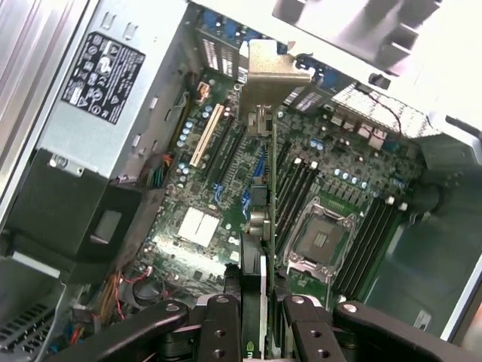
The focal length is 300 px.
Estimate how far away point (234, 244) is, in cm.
40.0
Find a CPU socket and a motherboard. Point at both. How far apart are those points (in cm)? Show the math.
CPU socket: at (321, 235), depth ≈ 40.2 cm
Motherboard: at (335, 166), depth ≈ 40.0 cm
Difference across the image ≈ 9.6 cm
Depth difference = 40.2 - 40.0 = 0.2 cm
Total distance = sqrt(difference across the image^2 + depth difference^2) = sqrt(9.6^2 + 0.2^2) = 9.6 cm
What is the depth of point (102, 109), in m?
0.245
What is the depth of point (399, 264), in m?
0.375
